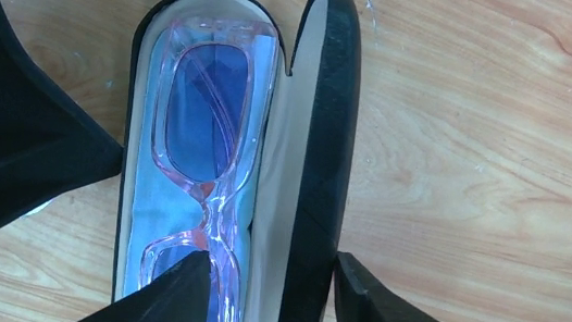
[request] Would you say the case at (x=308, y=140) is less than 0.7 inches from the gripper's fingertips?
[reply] No
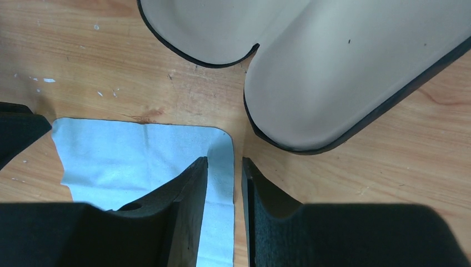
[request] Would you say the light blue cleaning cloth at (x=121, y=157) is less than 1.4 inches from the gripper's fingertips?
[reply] No
